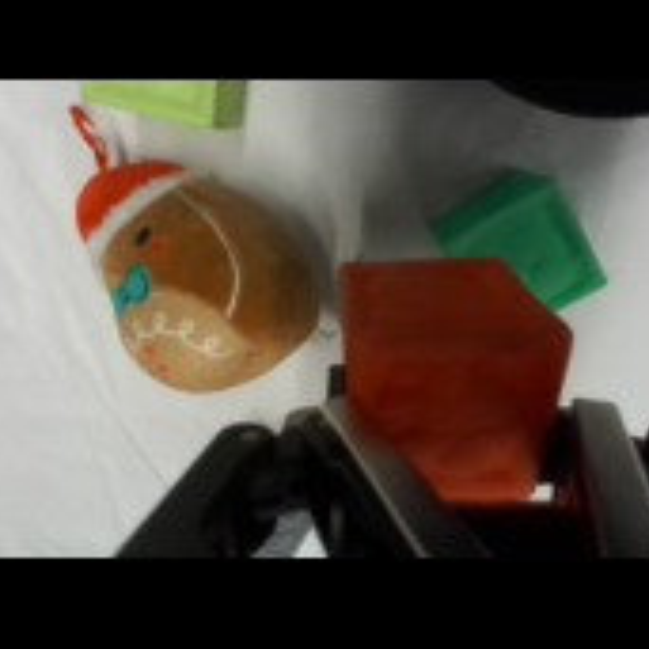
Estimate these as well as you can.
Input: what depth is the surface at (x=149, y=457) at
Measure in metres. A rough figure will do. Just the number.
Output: 0.32
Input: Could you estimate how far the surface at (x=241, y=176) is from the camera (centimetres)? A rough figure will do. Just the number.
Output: 25
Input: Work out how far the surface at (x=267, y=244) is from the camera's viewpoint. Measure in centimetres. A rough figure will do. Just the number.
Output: 19
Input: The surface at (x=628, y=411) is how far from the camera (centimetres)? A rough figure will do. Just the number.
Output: 28
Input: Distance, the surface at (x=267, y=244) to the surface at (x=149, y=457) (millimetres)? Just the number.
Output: 202
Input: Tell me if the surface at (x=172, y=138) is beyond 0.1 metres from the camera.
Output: Yep
